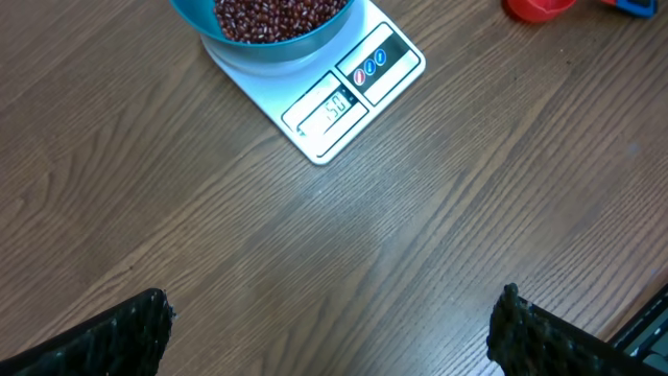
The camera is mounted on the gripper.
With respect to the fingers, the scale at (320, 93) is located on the left.
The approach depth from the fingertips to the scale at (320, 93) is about 26.4 cm.
